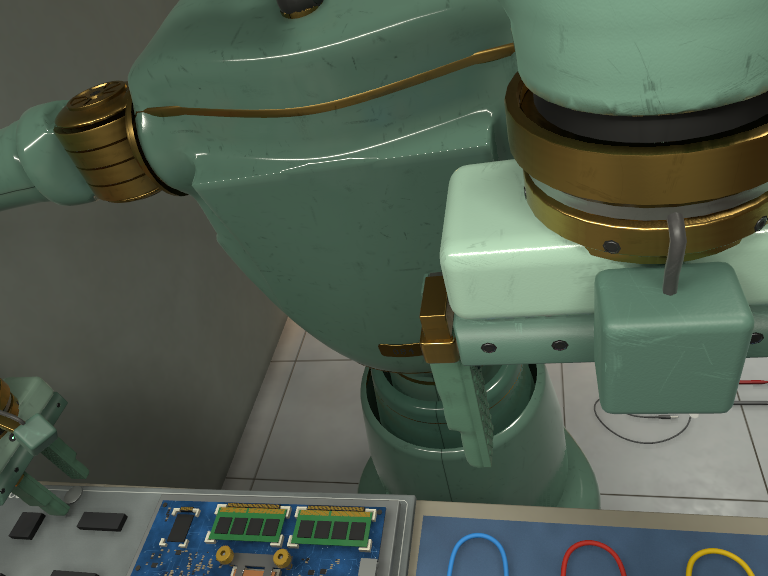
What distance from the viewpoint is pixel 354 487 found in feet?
4.796

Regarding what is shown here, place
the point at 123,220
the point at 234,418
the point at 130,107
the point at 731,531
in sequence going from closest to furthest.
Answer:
the point at 731,531 < the point at 130,107 < the point at 123,220 < the point at 234,418

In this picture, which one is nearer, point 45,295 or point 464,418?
point 464,418

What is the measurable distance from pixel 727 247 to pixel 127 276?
1.291 metres

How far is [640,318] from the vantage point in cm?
13.3

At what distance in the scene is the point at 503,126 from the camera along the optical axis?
1.566ft

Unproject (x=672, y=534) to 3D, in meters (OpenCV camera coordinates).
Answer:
(0.230, 0.197, 0.465)

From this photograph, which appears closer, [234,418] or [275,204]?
[275,204]

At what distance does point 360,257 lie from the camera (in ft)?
1.920

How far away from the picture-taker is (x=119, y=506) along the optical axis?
0.604 metres

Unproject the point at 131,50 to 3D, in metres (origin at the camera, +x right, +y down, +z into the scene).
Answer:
(-0.569, -0.535, 1.312)

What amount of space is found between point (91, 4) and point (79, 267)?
0.551 metres

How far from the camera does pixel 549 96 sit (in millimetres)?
125

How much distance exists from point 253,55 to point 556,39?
383 mm

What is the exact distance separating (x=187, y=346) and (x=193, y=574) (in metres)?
0.995

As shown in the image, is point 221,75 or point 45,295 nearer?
point 221,75

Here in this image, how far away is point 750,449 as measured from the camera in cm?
129.4

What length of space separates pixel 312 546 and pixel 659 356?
0.442 m

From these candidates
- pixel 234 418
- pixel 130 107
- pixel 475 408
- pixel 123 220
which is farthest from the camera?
pixel 234 418

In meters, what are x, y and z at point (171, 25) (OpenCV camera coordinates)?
(-0.185, -0.229, 0.507)

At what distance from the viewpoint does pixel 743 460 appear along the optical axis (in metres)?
1.280

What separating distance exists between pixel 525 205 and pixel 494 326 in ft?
0.118

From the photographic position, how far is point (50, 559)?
0.578 meters
